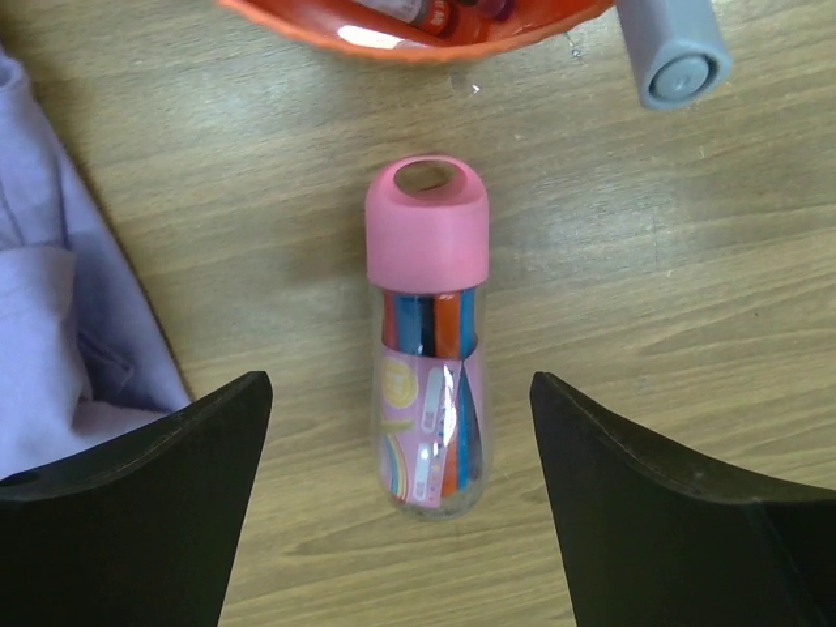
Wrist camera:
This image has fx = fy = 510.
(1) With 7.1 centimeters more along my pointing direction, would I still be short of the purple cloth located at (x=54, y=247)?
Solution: No.
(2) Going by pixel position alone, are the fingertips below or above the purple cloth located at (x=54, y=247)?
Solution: Below.
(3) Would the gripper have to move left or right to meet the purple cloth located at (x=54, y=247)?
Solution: Left.
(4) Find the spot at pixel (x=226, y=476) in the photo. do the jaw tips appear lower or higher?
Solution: Higher.
